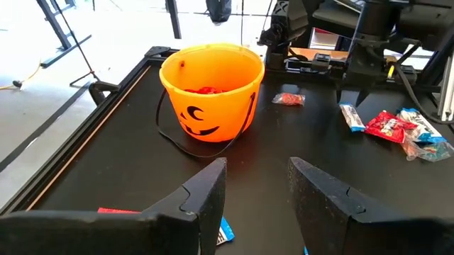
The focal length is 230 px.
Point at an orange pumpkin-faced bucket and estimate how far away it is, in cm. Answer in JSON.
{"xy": [220, 66], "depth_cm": 47.1}
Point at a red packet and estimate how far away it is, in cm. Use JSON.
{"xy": [386, 127], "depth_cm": 44.4}
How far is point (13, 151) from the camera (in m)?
1.55
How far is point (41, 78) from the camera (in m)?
2.18
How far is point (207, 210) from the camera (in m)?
0.07
